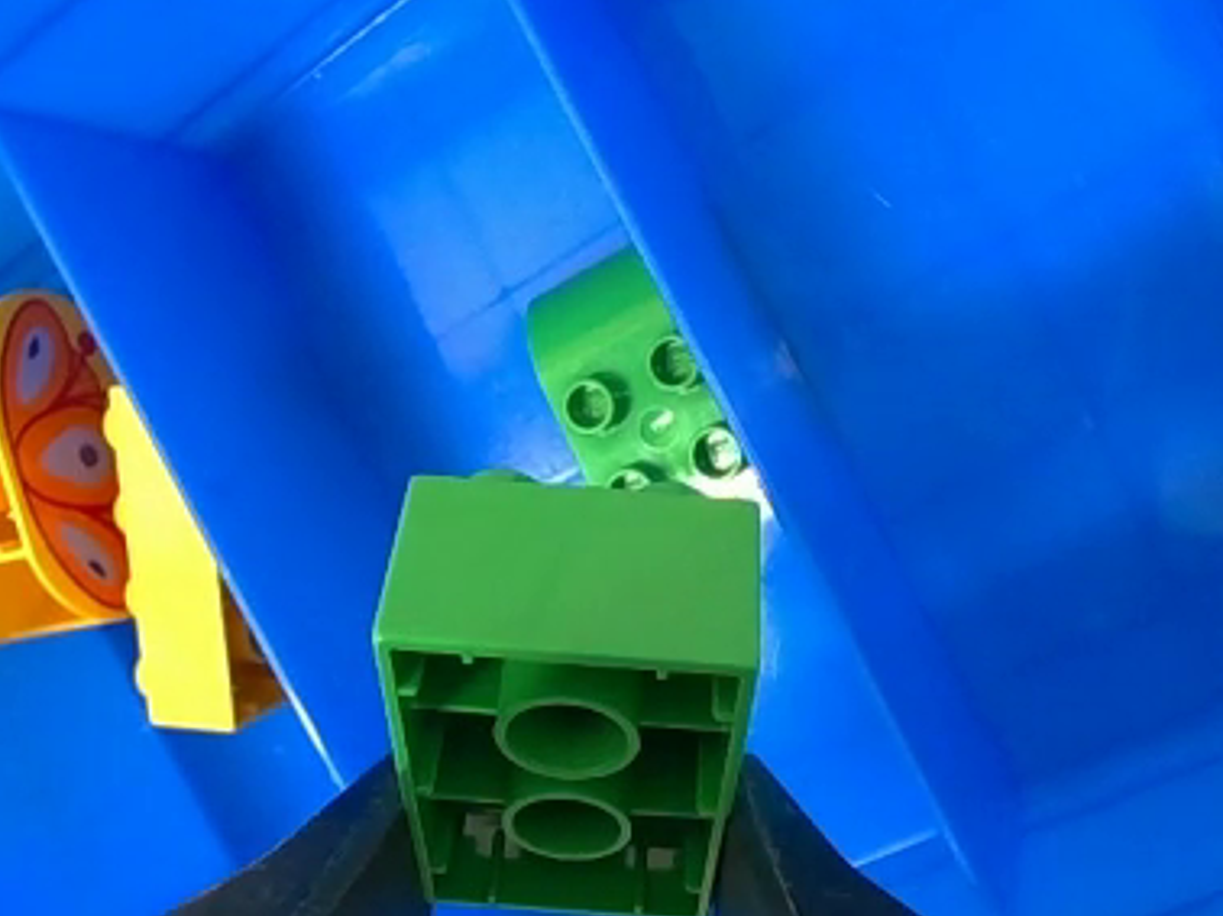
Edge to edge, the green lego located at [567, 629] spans 3.2 cm.
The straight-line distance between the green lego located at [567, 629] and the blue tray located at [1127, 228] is 13.9 cm.
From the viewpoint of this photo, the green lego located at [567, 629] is 10.6 cm away.
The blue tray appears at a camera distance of 19.8 cm.
